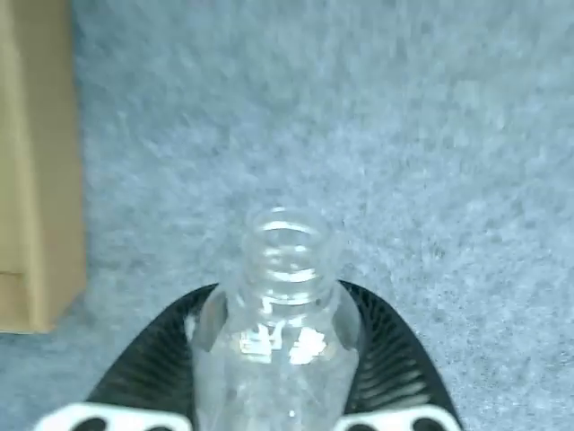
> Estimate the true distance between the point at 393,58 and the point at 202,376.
around 13.0 cm
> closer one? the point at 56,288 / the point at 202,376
the point at 202,376
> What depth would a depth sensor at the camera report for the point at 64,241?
around 16.6 cm
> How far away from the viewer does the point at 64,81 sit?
around 15.2 cm
